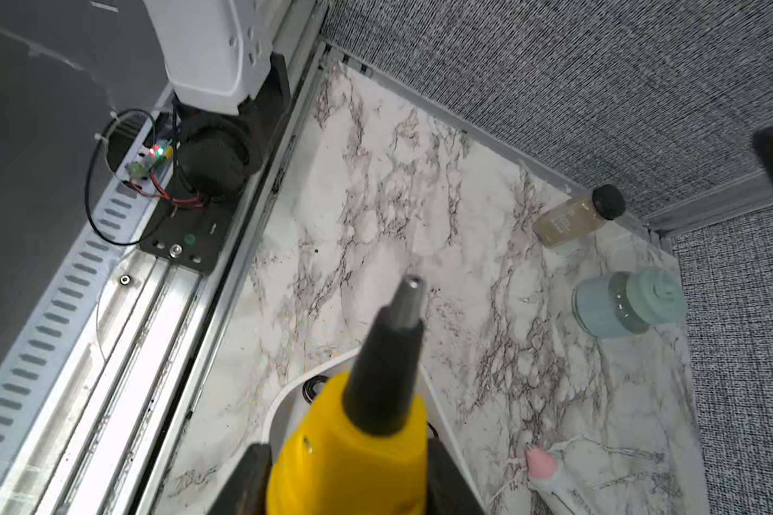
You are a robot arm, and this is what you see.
Would the teal jar need a longer hook than the yellow hot melt glue gun to pull it in to the camera?
Answer: Yes.
Which side of the yellow hot melt glue gun is the midpoint between the yellow hot melt glue gun and the teal jar, left or right?
Answer: Right.
In an unmirrored copy of the camera image, which side of the brown bottle at <577, 214> would the yellow hot melt glue gun appear on: left or right?
Answer: Left.
Which of the brown bottle at <577, 214> or the teal jar sits with a smaller gap to the image's upper border?
Answer: The brown bottle.
Which side of the image centre is crowded by the brown bottle at <577, 214>, right or left?
Answer: Right.
